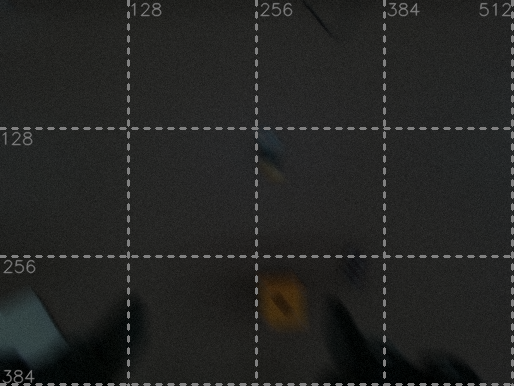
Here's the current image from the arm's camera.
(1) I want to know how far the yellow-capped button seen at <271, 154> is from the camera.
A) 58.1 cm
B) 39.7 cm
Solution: A
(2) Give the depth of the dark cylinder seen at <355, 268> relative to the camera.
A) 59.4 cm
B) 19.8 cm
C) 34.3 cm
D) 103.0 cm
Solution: A
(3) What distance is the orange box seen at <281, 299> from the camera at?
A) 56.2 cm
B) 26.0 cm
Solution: A
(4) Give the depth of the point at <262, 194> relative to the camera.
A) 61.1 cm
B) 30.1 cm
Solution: A
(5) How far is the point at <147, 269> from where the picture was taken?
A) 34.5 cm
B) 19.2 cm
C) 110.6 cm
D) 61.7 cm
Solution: D
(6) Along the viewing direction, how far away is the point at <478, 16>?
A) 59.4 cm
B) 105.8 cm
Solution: A
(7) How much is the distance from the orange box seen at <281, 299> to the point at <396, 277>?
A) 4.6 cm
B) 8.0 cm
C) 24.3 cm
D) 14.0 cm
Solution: C
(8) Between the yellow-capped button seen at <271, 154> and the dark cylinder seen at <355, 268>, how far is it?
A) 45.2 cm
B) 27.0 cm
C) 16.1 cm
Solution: B
